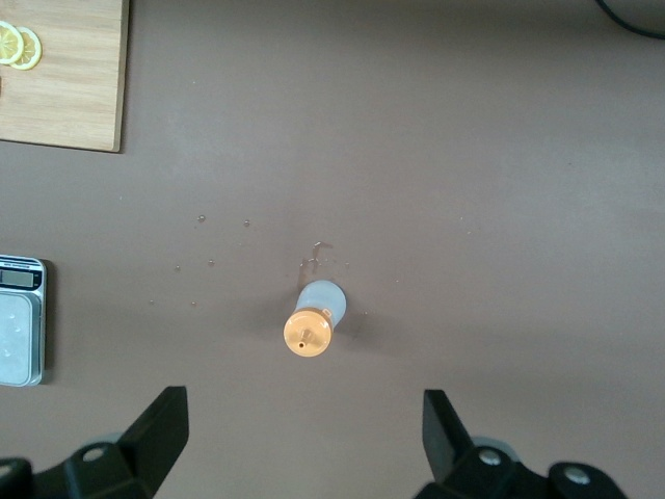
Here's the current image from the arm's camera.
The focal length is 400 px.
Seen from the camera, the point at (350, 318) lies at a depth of 60.5 centimetres.
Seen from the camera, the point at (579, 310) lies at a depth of 58.0 centimetres.
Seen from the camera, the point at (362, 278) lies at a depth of 59.8 centimetres.
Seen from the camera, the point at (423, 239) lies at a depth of 58.6 centimetres.
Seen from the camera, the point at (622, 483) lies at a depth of 59.8 centimetres.
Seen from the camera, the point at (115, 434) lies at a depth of 64.8 centimetres.
